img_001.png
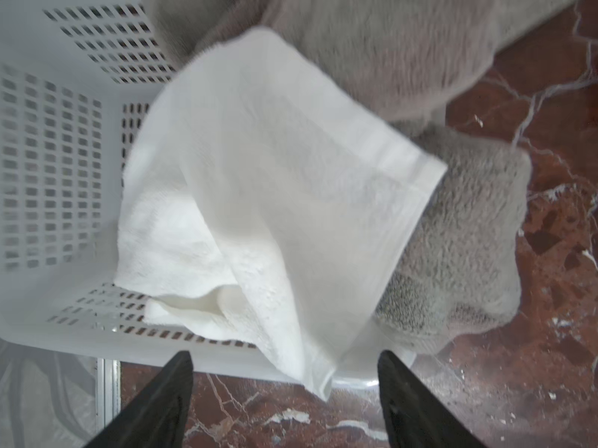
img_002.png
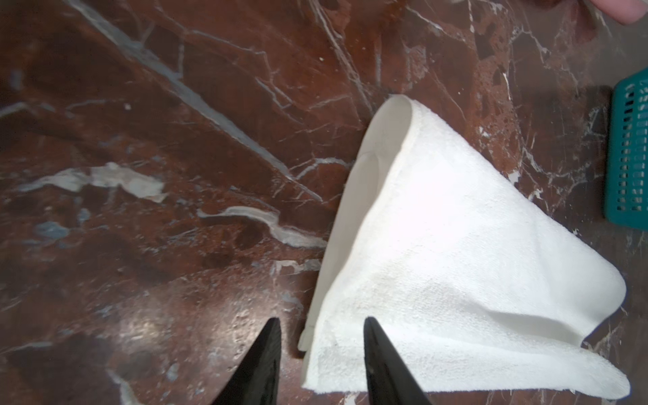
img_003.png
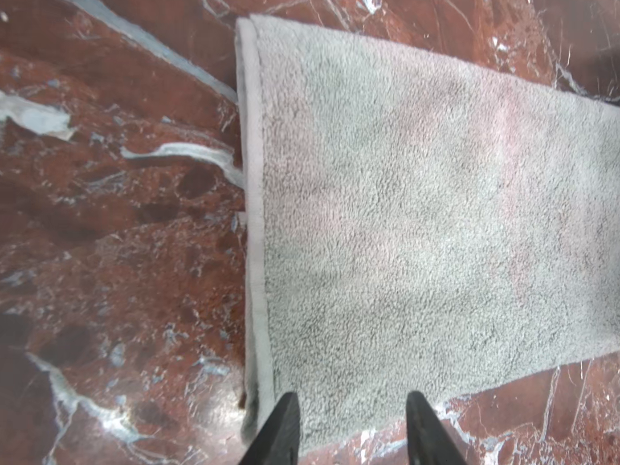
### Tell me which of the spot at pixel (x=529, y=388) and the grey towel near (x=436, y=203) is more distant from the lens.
The spot at pixel (x=529, y=388)

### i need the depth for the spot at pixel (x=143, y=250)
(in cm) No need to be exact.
Approximately 15 cm

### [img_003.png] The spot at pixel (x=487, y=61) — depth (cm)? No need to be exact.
Approximately 21 cm

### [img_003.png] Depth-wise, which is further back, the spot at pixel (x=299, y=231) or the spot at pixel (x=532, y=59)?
The spot at pixel (x=532, y=59)

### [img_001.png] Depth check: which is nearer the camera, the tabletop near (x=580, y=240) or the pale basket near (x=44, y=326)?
The pale basket

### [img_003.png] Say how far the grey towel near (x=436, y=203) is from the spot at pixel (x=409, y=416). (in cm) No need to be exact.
Approximately 12 cm

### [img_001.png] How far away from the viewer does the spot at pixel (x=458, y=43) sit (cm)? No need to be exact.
Approximately 10 cm

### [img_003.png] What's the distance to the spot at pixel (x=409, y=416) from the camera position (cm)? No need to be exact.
Approximately 8 cm

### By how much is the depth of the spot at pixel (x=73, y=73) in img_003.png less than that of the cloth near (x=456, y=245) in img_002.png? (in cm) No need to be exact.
4 cm

